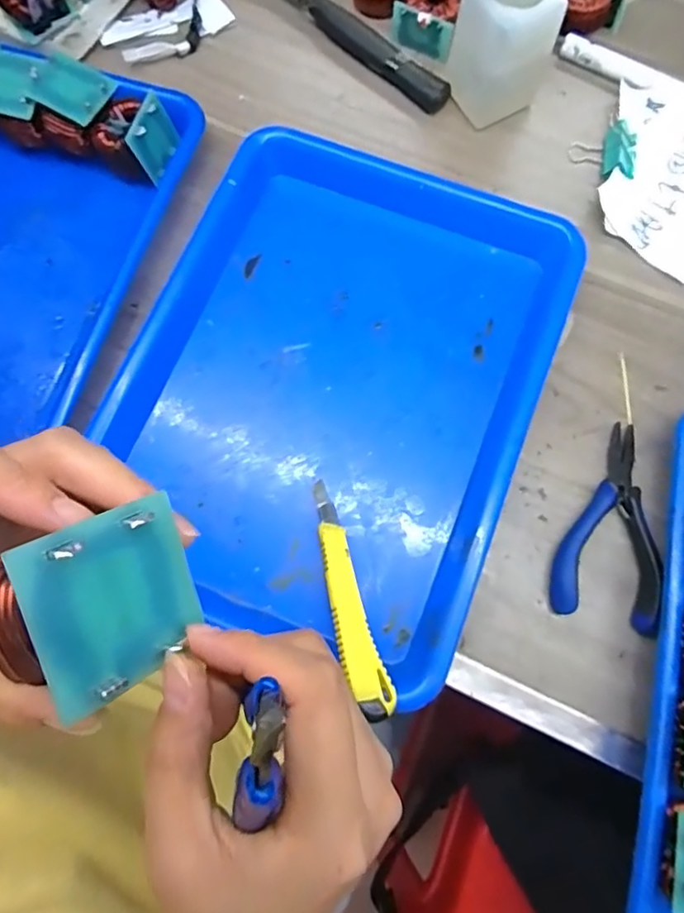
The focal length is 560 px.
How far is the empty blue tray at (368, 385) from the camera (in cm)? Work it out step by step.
Opposite edges: (372, 155), (217, 626)
True size parallel to the image plane ~ 32.5 cm
Size in pixels = sqrt((372 - 217)**2 + (626 - 155)**2) = 496 px
Depth = focal length * true size / size in pixels = 560 * 32.5 / 496 = 36.7 cm
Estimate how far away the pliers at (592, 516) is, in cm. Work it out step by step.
Opposite edges: (616, 423), (651, 638)
True size parallel to the image plane ~ 13.3 cm
Size in pixels = sqrt((651 - 616)**2 + (638 - 423)**2) = 218 px
Depth = focal length * true size / size in pixels = 560 * 13.3 / 218 = 34.2 cm
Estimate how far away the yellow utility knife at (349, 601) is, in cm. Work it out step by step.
Opposite edges: (313, 485), (388, 717)
True size parallel to the image plane ~ 14.0 cm
Size in pixels = sqrt((388 - 313)**2 + (717 - 485)**2) = 244 px
Depth = focal length * true size / size in pixels = 560 * 14.0 / 244 = 32.1 cm
